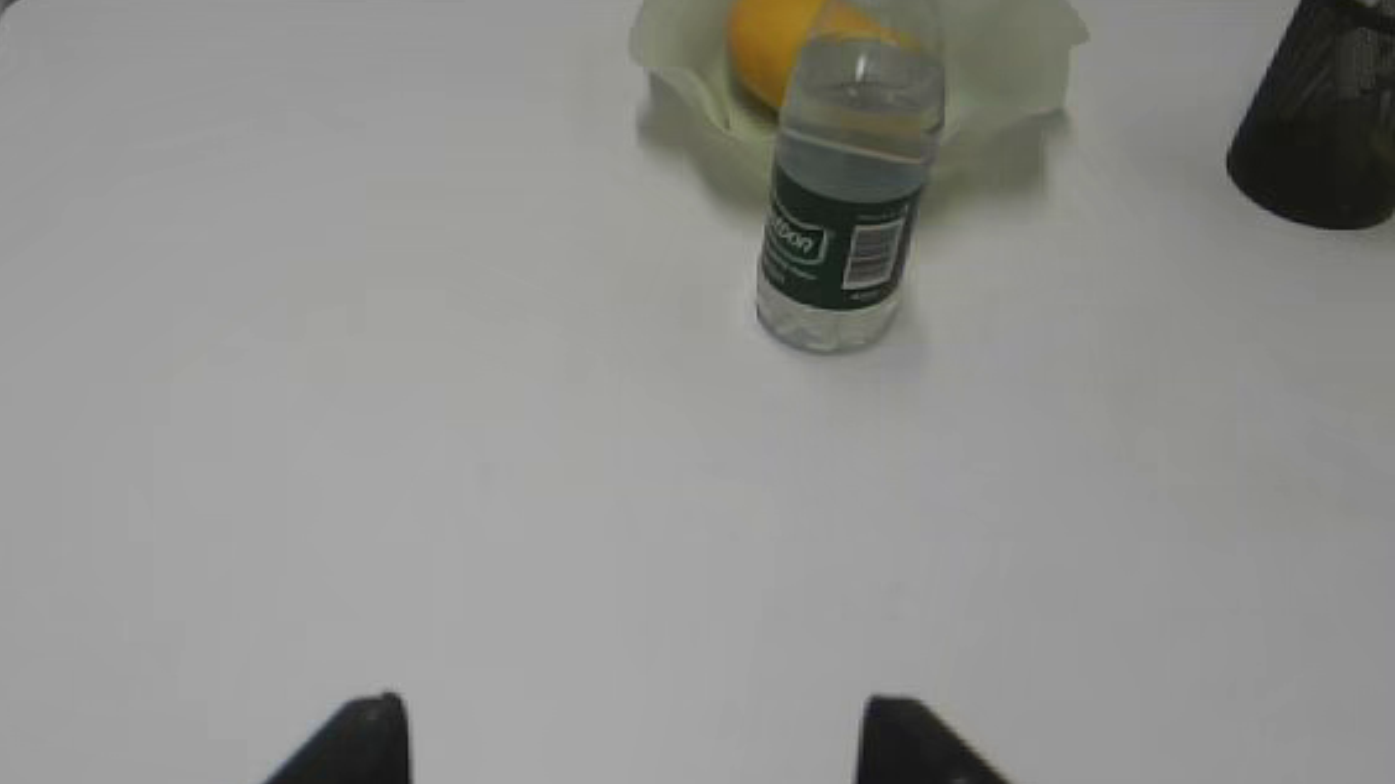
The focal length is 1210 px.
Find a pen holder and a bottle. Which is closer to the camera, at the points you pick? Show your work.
Pen holder: at (1314, 142), depth: about 54.5 cm
Bottle: at (864, 100), depth: about 41.9 cm
Comparison: 41.9 < 54.5
Answer: bottle
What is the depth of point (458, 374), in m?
0.49
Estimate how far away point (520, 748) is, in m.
0.38
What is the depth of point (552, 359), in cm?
49.4
